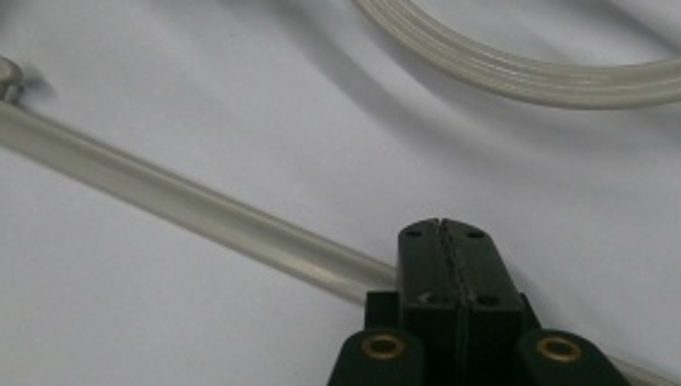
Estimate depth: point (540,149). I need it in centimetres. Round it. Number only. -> 13
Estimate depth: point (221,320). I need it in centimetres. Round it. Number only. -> 11
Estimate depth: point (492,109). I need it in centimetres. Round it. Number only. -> 13
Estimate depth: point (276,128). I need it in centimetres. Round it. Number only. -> 14
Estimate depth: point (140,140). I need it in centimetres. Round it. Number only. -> 14
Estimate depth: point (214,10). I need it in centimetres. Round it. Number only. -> 16
